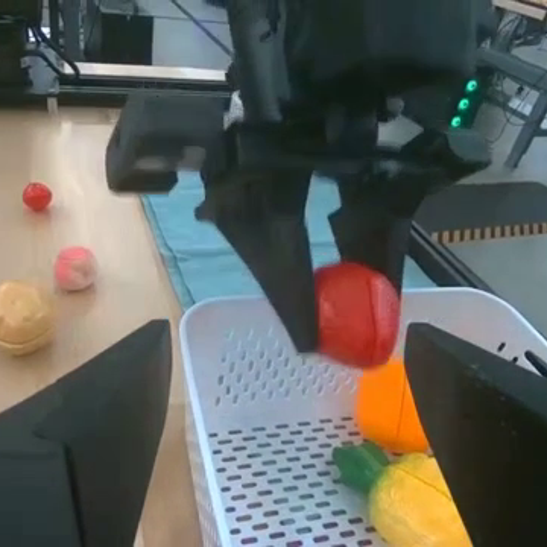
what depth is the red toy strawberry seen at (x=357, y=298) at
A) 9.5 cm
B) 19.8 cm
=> B) 19.8 cm
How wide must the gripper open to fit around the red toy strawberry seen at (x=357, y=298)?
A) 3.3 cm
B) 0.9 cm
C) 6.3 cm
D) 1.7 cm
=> A) 3.3 cm
